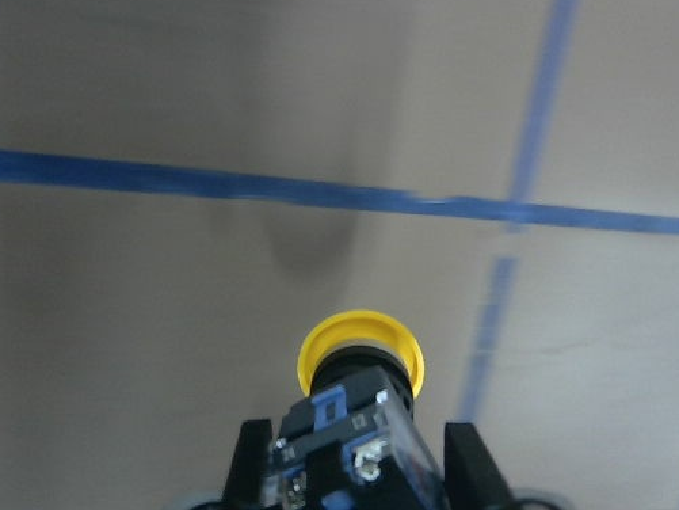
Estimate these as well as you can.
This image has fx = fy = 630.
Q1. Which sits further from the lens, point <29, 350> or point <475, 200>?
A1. point <475, 200>

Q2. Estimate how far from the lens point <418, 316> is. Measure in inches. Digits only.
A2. 11.7

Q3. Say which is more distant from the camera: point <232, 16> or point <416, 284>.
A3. point <416, 284>

